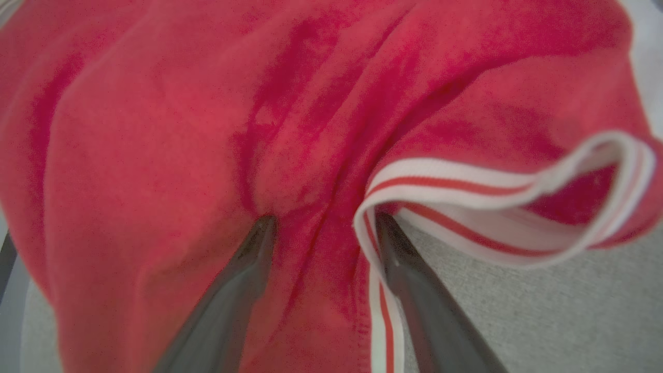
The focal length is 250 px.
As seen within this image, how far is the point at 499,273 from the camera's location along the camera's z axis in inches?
4.94

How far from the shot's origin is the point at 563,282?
12.8 centimetres

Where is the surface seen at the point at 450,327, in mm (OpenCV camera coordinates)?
(29, 32, 61)

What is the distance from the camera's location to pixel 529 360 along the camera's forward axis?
0.419 ft

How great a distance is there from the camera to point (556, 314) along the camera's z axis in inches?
5.03

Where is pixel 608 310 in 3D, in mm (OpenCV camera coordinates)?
(151, 61, 128)

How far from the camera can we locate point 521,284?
12.8cm

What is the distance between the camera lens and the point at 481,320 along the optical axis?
4.97 inches

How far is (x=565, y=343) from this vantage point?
128 mm

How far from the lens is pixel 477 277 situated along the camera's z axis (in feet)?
0.417

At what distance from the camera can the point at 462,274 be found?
0.127 metres

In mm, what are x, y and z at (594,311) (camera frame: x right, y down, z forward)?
(142, 61, 128)
